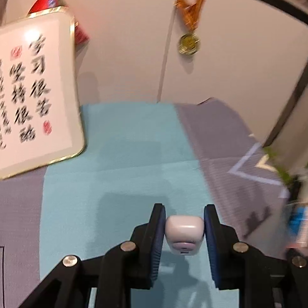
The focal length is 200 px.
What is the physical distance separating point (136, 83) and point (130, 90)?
30 mm

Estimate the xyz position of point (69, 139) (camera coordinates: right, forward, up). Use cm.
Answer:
(-13.6, 29.0, 2.3)

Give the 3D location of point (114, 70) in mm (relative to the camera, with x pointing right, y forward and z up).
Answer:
(-128, 541, 251)

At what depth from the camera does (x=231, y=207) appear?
26.1cm

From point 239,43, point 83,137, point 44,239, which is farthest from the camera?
point 239,43

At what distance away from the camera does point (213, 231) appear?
0.289ft

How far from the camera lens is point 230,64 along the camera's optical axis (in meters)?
0.548

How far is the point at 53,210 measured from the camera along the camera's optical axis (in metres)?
0.236

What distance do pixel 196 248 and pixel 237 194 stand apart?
0.198m

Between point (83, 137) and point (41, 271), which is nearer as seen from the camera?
point (41, 271)

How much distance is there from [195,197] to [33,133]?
0.267 metres

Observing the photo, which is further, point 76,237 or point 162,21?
point 162,21

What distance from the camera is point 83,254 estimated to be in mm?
202

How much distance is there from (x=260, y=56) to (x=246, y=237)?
0.581 meters

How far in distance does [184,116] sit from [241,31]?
35.3 centimetres

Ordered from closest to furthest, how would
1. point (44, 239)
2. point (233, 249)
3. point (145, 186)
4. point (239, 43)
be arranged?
point (233, 249) → point (44, 239) → point (145, 186) → point (239, 43)

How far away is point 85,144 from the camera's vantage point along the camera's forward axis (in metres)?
0.327

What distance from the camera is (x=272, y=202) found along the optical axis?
0.269 meters

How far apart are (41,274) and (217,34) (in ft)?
2.179

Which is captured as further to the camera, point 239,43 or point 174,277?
point 239,43

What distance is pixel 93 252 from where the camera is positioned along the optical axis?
8.07 inches

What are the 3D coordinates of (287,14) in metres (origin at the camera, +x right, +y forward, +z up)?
(0.403, 0.394, 0.469)

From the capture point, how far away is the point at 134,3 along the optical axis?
40.0 centimetres
